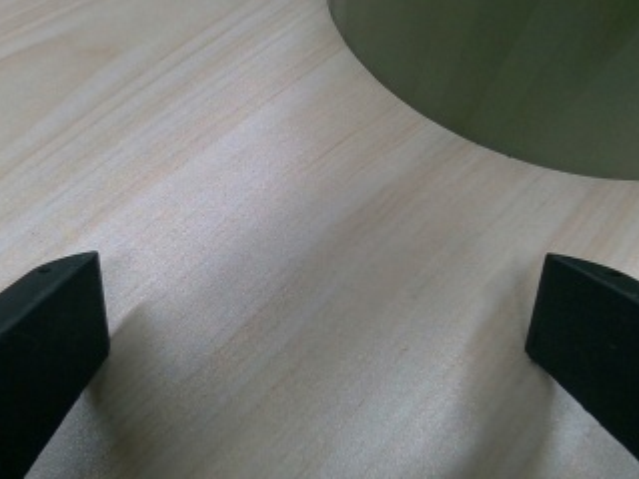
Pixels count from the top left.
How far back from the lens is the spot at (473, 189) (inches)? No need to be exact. 5
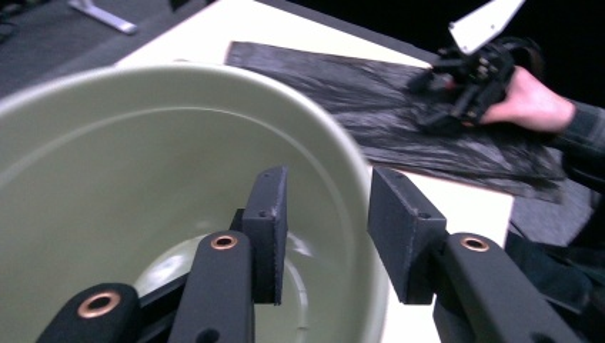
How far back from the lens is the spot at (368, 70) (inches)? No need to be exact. 20
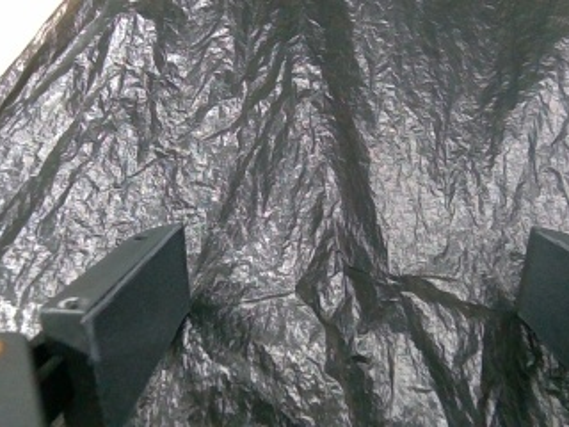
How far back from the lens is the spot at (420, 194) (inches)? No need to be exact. 5
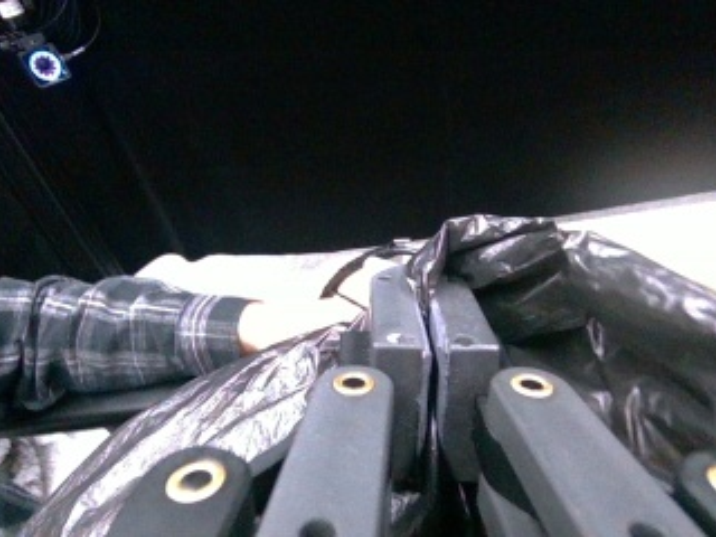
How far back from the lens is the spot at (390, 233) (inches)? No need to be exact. 52
